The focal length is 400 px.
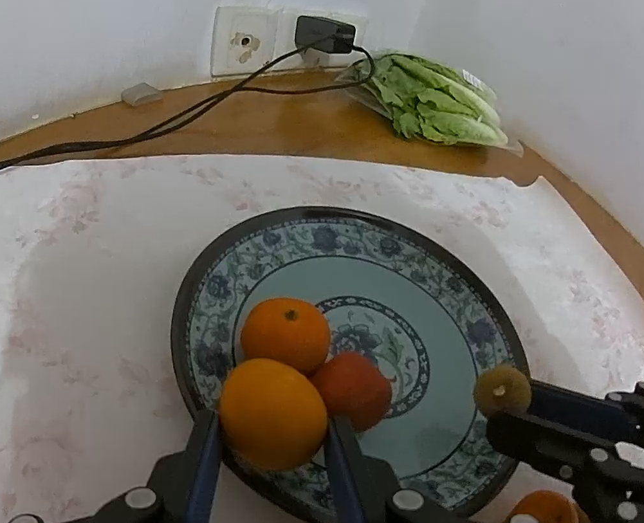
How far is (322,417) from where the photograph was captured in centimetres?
11.0

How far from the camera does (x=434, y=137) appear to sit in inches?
16.76

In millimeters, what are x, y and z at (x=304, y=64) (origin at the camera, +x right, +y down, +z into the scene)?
(-16, -277, 502)

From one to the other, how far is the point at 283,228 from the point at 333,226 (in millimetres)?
31

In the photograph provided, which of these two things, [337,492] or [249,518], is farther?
[249,518]

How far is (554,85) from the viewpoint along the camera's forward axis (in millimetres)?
513

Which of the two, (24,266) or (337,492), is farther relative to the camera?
(24,266)

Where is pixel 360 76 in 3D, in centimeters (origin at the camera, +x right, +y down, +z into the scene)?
(4.9, -21.4, 41.9)

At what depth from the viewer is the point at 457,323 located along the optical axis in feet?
0.687

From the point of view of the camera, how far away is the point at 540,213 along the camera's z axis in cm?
37.0

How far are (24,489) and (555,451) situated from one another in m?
0.195

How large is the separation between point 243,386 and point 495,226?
0.280 meters

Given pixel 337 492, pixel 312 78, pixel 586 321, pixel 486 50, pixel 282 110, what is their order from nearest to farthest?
pixel 337 492
pixel 586 321
pixel 282 110
pixel 312 78
pixel 486 50

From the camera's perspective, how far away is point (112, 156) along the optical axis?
0.268m

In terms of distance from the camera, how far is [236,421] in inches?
4.01

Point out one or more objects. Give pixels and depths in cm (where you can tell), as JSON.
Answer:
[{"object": "pale floral cloth", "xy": [29, 334], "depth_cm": 14.2}, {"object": "orange", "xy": [273, 413], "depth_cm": 10.2}, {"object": "black cable", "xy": [132, 141]}, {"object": "wall sockets", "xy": [244, 42], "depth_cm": 41.3}, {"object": "brown kiwi-like fruit", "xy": [503, 390], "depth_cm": 13.8}, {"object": "blue patterned plate", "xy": [447, 283], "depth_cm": 22.5}]

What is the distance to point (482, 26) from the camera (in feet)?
1.806

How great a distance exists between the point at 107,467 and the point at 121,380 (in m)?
0.039
